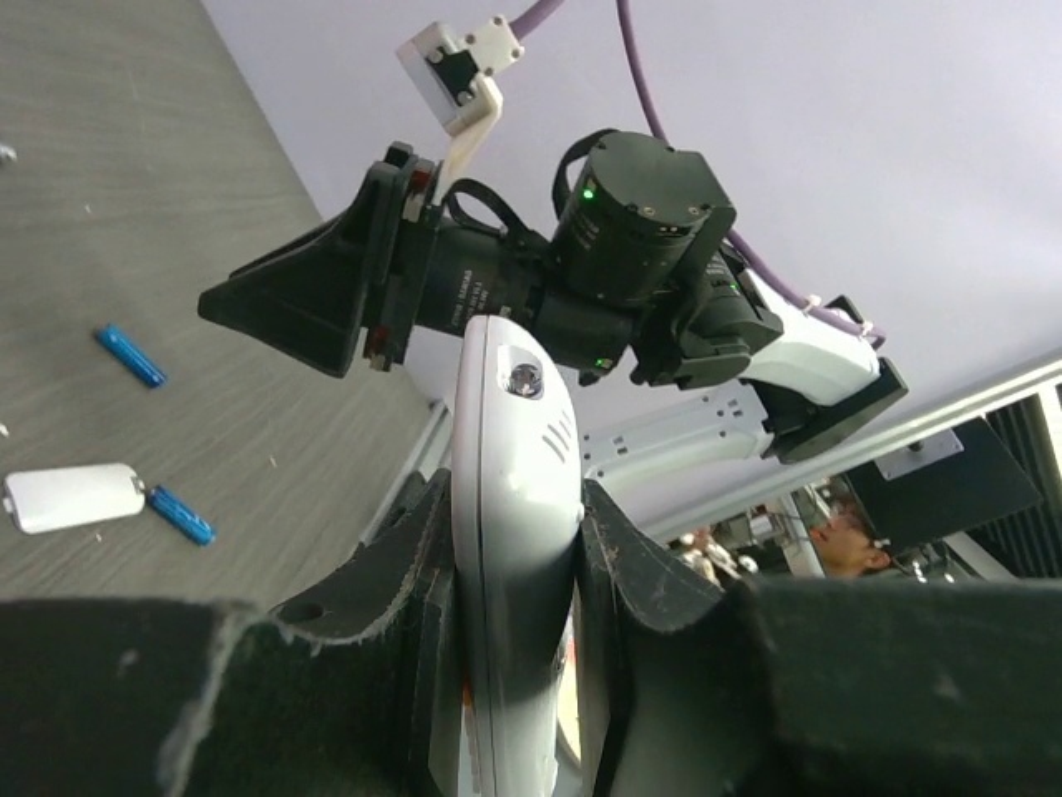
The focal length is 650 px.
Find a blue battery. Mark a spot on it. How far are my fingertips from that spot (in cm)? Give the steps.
Where the fingertips would meet: pixel (518, 481), depth ~ 14.9 cm
Blue battery: pixel (112, 339), depth ~ 35.5 cm
Ahead = object depth - fingertip depth = 35.5 - 14.9 = 20.6 cm
Right of the fingertips ~ -22.9 cm
Down from the fingertips ~ -5.3 cm
Straight-line distance = sqrt(ahead**2 + right**2 + down**2) = sqrt(20.6**2 + (-22.9)**2 + (-5.3)**2) = 31.3 cm
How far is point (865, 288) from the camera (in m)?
0.796
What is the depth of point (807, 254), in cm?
78.5
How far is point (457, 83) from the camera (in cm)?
26.9
